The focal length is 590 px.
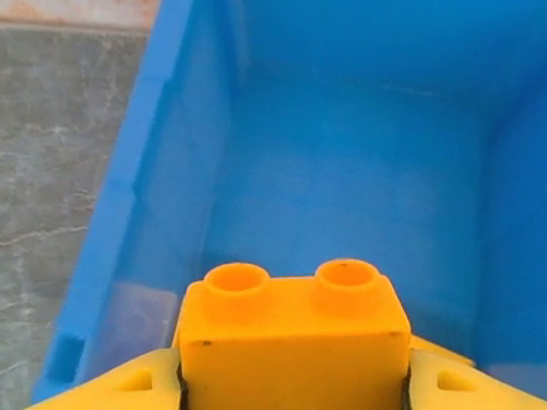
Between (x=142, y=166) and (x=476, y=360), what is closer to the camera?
(x=142, y=166)

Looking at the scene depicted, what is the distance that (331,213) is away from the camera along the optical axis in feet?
0.904

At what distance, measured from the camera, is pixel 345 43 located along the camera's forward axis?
0.874ft

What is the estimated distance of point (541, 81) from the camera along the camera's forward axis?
0.743 ft

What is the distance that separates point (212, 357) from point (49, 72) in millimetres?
266

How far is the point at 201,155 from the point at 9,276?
11.0 cm

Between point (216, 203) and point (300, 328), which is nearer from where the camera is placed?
point (300, 328)

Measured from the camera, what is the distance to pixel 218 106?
0.254 metres

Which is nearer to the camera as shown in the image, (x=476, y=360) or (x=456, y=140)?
(x=476, y=360)

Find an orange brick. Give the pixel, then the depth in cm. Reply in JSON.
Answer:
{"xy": [288, 371], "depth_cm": 8.0}

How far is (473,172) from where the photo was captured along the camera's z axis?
0.281 m

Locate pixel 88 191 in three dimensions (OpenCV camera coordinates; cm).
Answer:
(-8.9, -0.7, 28.4)

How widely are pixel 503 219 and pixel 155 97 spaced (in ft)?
0.511

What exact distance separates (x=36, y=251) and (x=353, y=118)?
0.537ft

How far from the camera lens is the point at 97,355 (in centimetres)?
15.7

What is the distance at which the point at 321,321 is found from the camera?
8.0 cm

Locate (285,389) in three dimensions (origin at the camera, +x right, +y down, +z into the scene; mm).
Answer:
(2, 25, 81)

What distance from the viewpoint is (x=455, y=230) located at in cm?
27.2
